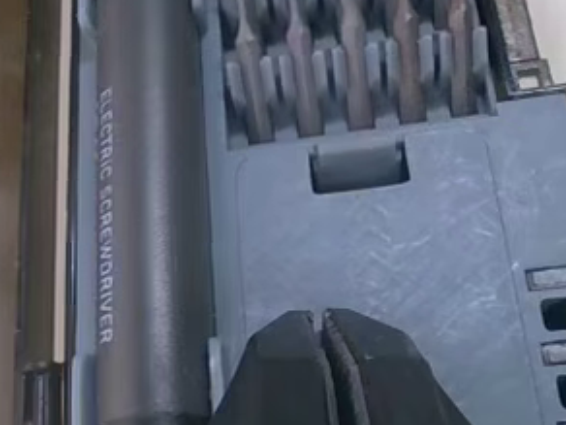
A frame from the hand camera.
1. I'd like the distance from the camera to point column 322, row 396. Give it in millimeters.
75 millimeters
2. From where this photo was taken, how far away is point column 357, row 150 in millimeters?
115 millimeters
3. How far from point column 117, row 43 is point column 322, row 396 in millimeters?
67 millimeters
4. How far are point column 179, row 146 and point column 301, row 414 from each other in millimeters?
51 millimeters
5. Does the camera see point column 553, row 410 at a greater distance than point column 512, row 82?
no
6. Give me the depth of point column 179, row 146. Give it in millimeters.
110 millimeters
